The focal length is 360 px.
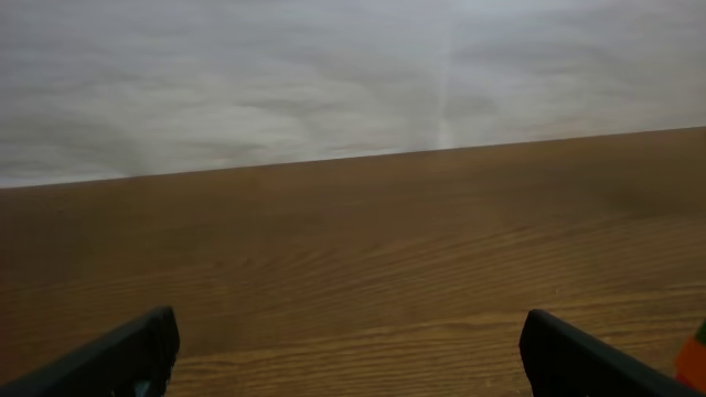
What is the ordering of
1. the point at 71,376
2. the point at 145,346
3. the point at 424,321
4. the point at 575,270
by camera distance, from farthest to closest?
1. the point at 575,270
2. the point at 424,321
3. the point at 145,346
4. the point at 71,376

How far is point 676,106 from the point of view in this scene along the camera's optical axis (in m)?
0.68

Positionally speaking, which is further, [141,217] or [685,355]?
[141,217]

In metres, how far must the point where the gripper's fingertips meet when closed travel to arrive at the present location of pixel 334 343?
0.22

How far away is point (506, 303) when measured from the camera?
12.97 inches

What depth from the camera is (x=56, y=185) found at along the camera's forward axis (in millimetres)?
592

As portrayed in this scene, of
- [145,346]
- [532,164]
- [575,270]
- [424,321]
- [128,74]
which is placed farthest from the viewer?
[532,164]

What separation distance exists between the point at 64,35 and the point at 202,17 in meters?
0.19

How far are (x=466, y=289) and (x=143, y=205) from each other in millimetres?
454

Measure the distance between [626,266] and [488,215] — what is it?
0.493 feet

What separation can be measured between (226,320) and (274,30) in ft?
1.37

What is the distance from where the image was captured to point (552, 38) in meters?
0.59

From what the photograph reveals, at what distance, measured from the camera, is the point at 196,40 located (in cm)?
52.1

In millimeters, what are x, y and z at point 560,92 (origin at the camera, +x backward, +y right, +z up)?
(-638, 388, 193)

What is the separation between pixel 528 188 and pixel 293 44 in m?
0.41

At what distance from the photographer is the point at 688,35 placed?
613 mm

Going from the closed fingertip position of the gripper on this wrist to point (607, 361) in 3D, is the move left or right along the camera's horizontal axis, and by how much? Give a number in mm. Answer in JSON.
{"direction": "right", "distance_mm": 48}

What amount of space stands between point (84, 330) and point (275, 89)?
1.338 feet

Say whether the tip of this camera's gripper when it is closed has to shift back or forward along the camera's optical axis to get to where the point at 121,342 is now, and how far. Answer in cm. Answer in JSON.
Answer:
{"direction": "back", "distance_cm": 1.8}

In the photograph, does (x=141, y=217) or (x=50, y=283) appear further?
(x=141, y=217)

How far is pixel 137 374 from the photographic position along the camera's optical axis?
8.5 cm

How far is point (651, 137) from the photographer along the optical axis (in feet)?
2.21

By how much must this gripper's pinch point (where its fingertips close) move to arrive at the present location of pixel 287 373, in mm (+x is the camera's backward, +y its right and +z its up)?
(-181, -45, -100)

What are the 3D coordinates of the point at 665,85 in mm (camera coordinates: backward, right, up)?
(-656, 593, 211)

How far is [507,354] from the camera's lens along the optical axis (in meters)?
0.28

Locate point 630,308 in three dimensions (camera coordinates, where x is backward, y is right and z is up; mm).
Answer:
(-319, 257, -98)

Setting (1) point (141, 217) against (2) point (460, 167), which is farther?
(2) point (460, 167)
